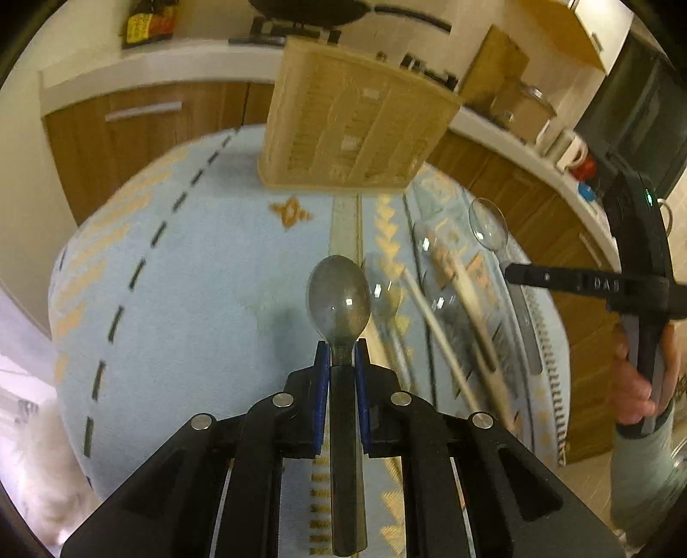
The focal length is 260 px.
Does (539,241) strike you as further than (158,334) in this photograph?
Yes

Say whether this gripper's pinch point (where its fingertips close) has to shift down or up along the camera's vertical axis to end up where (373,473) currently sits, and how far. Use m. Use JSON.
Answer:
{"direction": "down", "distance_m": 0.086}

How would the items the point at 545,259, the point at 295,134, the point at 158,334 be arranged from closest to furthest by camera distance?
the point at 158,334
the point at 295,134
the point at 545,259

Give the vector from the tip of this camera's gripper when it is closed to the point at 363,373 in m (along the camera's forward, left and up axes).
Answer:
(-0.038, -0.008, 0.002)

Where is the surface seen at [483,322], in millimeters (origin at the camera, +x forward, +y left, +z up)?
(242, -144, -39)

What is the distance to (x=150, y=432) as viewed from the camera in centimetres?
10.4

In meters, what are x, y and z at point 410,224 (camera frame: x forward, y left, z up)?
(0.291, -0.077, 0.069)

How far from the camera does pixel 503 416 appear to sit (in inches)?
7.37

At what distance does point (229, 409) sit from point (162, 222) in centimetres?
16.2

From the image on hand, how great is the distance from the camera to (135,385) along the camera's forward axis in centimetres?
11.5

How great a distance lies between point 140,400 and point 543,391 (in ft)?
1.233

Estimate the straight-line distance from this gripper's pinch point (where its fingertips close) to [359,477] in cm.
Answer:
6.4

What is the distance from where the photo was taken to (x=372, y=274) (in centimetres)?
22.7

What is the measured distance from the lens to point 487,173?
0.616 meters

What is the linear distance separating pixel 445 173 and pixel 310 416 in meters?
0.670

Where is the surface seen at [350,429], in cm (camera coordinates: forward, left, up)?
(9.6, -0.3, -5.9)

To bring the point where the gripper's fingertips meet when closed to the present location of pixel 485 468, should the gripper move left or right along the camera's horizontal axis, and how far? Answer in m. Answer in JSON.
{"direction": "right", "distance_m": 0.034}

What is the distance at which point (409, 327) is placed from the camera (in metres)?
0.209

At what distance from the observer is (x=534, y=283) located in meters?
0.179

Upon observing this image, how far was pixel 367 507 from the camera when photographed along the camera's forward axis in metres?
0.120

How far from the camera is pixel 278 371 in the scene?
156 mm

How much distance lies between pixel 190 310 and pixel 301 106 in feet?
0.581

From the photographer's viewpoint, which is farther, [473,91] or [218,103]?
[473,91]

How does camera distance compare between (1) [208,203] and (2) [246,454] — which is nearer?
(2) [246,454]

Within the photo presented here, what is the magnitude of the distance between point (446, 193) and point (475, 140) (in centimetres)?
27.7

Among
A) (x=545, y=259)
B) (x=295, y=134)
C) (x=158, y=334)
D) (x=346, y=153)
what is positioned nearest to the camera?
(x=158, y=334)

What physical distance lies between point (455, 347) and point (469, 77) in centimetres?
122.8
